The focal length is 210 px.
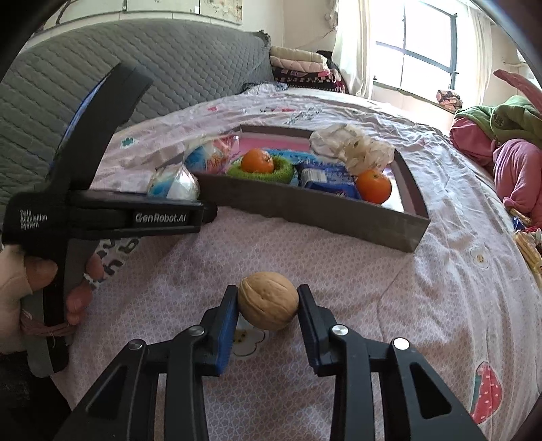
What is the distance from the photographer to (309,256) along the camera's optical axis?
157 millimetres

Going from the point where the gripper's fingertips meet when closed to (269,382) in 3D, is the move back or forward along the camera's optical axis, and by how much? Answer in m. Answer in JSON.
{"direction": "back", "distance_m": 0.034}

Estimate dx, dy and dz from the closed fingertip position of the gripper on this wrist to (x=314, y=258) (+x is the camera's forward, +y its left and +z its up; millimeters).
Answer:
(25, -33, 21)

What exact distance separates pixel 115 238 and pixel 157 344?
0.170 ft

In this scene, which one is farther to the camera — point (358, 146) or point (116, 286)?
point (358, 146)

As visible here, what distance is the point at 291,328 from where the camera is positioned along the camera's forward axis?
11.8 centimetres

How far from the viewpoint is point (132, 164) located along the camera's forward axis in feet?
1.07

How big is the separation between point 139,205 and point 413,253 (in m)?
0.21

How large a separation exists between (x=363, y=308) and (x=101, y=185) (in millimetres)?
389

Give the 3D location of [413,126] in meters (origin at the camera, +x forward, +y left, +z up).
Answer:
(0.593, -0.575, 0.442)

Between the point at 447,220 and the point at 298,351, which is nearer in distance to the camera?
the point at 298,351

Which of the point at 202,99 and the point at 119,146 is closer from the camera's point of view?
the point at 119,146

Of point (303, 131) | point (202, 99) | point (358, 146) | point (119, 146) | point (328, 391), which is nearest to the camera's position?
point (328, 391)

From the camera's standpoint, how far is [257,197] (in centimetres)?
18.9

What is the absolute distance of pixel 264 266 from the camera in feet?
0.49

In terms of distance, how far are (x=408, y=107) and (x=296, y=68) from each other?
5.363ft

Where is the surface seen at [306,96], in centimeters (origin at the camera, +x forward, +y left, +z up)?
(81.4, -17.9, 67.1)

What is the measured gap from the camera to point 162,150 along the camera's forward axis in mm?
329

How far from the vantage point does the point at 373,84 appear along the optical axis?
6.210 feet

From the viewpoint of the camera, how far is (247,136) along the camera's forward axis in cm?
38.0

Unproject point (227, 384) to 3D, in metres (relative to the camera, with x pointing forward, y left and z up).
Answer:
(0.094, 0.023, -0.082)

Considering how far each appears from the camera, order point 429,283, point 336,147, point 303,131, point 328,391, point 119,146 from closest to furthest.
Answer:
point 328,391 < point 429,283 < point 336,147 < point 303,131 < point 119,146

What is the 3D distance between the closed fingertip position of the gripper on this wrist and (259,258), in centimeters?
3.5

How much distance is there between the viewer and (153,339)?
0.357ft

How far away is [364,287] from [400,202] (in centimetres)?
14.0

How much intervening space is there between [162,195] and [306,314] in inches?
5.41

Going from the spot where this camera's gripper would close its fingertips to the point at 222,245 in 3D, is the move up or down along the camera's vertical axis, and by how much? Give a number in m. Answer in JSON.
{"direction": "up", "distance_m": 0.030}
